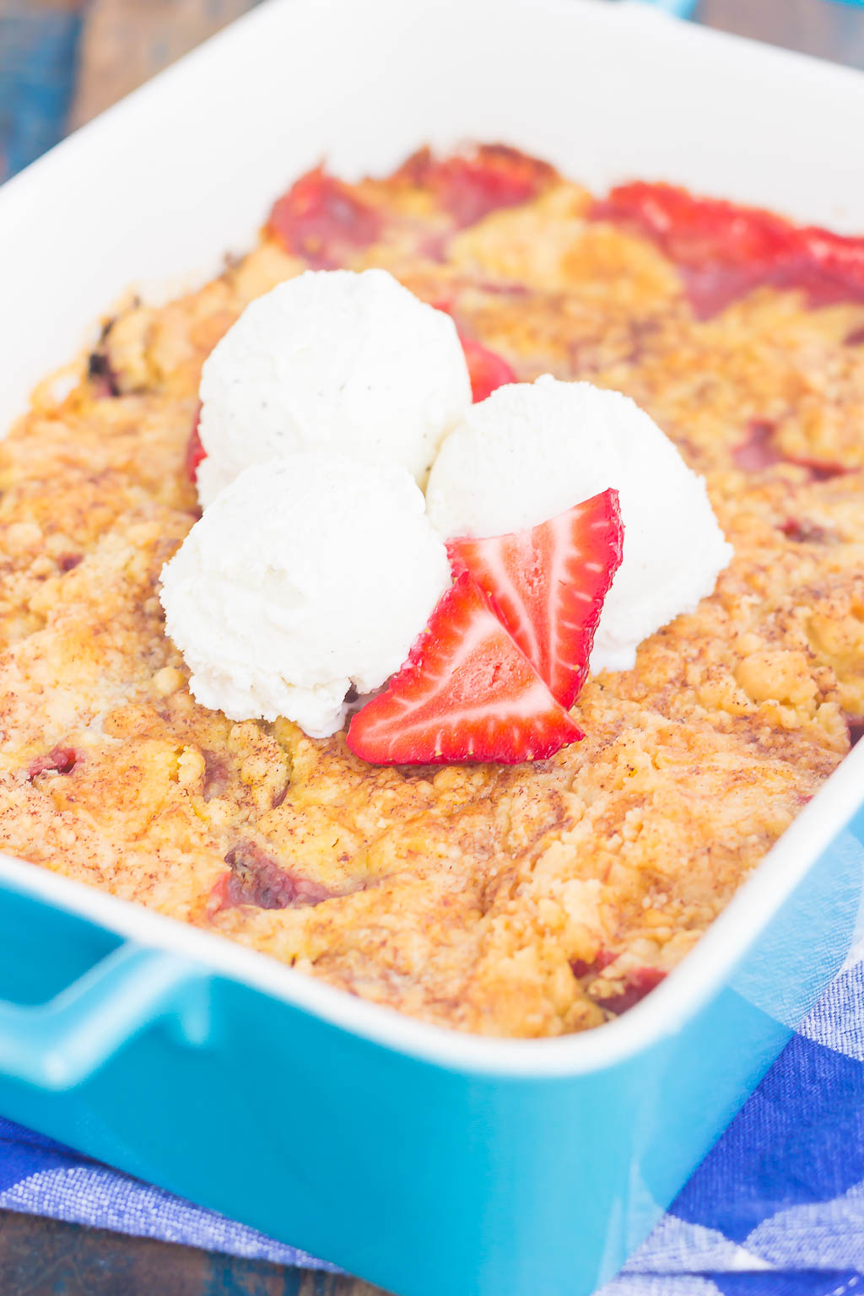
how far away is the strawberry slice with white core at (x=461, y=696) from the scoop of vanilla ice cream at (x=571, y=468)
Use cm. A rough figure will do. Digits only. 5
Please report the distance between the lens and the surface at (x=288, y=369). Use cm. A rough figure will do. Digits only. 38
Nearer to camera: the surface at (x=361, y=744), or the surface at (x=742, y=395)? surface at (x=361, y=744)
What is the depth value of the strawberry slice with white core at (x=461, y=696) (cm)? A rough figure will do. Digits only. 34
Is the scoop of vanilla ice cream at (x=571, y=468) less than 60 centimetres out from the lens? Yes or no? yes
